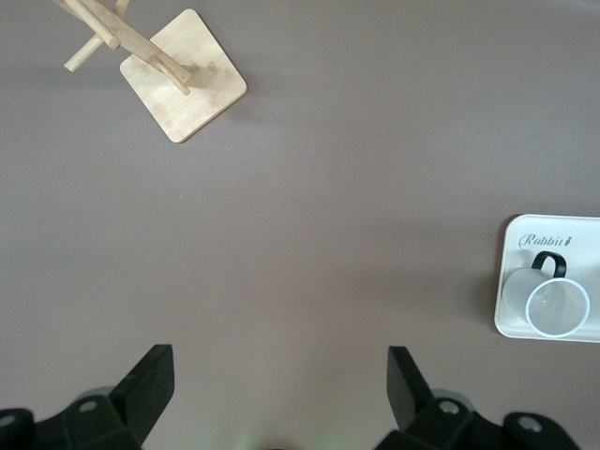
Which lies at the greater depth: the tray @ (582, 254) or the surface at (401, 366)? Reply in plain English. Answer: Looking at the tray @ (582, 254) and the surface at (401, 366), the one further back is the tray @ (582, 254).
Find the distance between the surface at (161, 249) and the camera. (Unit: millimeters) Reply in plain English. Answer: The estimated depth of the surface at (161, 249) from the camera is 658 mm.
how far is it the surface at (217, 317) to the cup @ (556, 306)
(Unit: millimeters) Reply in plain English. Answer: As the crow flies, the surface at (217, 317) to the cup @ (556, 306) is 596 mm.
